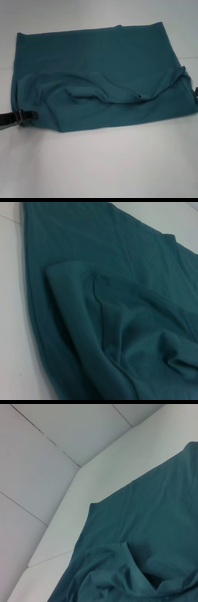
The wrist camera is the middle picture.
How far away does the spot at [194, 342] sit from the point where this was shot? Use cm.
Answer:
38.4
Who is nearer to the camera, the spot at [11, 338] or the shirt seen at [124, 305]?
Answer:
spot at [11, 338]
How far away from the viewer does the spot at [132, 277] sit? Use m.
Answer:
0.387
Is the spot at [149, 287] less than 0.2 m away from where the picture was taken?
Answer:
no
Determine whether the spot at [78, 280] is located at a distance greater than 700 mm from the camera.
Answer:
no
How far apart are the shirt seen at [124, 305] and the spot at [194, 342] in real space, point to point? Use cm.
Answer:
13.4
